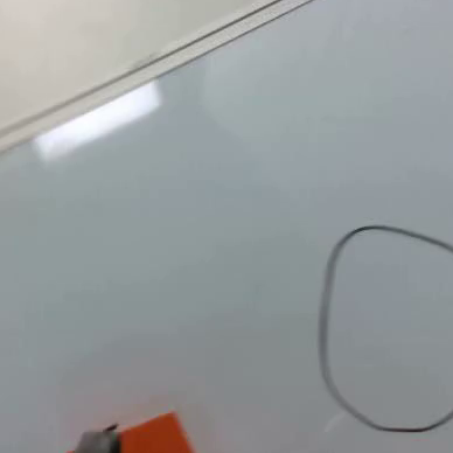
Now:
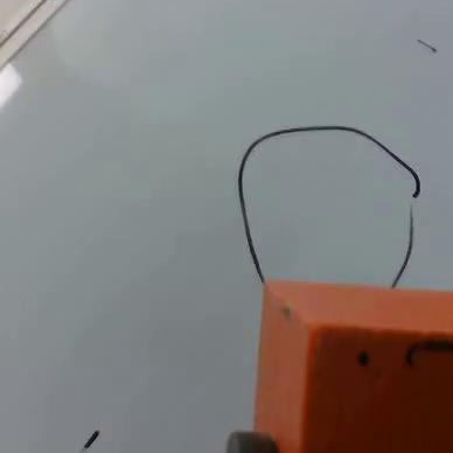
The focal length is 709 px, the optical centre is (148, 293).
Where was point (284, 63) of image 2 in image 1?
[412, 169]
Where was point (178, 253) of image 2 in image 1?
[243, 307]
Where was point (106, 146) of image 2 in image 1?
[215, 185]
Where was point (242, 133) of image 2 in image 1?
[347, 219]
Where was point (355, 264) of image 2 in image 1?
[412, 382]
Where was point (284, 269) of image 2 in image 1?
[340, 360]
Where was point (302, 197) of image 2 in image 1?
[384, 299]
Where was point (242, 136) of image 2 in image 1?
[346, 221]
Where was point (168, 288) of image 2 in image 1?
[222, 336]
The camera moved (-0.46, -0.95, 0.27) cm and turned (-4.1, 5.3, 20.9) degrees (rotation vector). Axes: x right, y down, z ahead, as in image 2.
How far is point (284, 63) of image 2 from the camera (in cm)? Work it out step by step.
In image 1: (412, 169)
Lens distortion: small
Without the rotation = (412, 169) rotated by (4.1, -5.3, -20.9) degrees = (276, 47)
Disparity in y = 47 − 63 = -16 px
Pixels from centre = 47 − 293 = -246 px
Depth = (focal length × move down − pixels from centre × move ahead) / disparity = (709 × (-0.95) − (-246) × 0.27) / (-16) = (-673.55 − (-66.42)) / (-16) = -607.13 / (-16) = 37.9 cm
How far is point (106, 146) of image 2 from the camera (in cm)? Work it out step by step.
In image 1: (215, 185)
Lens distortion: small
Without the rotation = (215, 185) rotated by (4.1, -5.3, -20.9) degrees = (98, 129)
Disparity in y = 129 − 146 = -17 px
Pixels from centre = 129 − 293 = -164 px
Depth = (focal length × move down − pixels from centre × move ahead) / disparity = (709 × (-0.95) − (-164) × 0.27) / (-17) = (-673.55 − (-44.28)) / (-17) = -629.27 / (-17) = 37.0 cm
